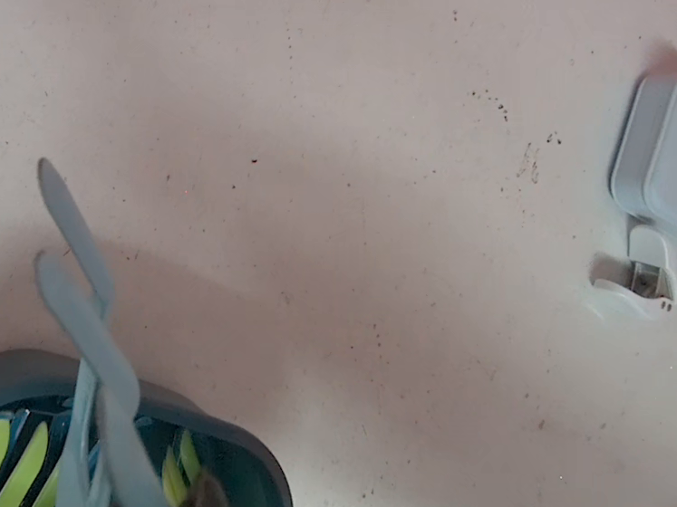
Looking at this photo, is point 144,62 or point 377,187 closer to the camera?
point 144,62

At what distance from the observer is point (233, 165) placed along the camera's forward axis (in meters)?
0.300

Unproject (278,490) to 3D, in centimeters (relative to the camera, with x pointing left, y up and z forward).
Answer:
(2.7, -9.0, 26.6)

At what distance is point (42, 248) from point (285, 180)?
0.422 ft

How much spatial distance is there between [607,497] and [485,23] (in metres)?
0.333

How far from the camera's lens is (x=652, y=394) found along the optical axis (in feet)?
1.773

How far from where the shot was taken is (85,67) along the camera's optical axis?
24.6 centimetres

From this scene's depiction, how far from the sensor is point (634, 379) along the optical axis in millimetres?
525

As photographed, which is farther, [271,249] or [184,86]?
[271,249]

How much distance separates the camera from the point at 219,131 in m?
0.292

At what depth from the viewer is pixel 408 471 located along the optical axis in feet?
1.335

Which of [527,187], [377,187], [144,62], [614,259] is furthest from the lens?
[614,259]

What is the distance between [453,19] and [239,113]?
0.146m

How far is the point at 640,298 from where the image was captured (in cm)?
46.9

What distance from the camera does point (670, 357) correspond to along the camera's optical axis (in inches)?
21.49

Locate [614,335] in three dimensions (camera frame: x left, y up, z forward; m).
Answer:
(-0.178, -0.047, 0.502)

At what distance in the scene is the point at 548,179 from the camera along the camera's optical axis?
1.435ft

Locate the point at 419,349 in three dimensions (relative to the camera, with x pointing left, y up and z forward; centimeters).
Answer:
(-4.1, -5.0, 39.6)

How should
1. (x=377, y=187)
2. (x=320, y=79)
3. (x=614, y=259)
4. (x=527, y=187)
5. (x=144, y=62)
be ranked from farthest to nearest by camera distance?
1. (x=614, y=259)
2. (x=527, y=187)
3. (x=377, y=187)
4. (x=320, y=79)
5. (x=144, y=62)

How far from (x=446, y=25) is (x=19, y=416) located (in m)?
0.296

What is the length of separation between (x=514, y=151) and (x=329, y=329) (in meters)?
0.160

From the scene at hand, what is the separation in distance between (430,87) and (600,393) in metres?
0.252

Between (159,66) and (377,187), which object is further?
(377,187)
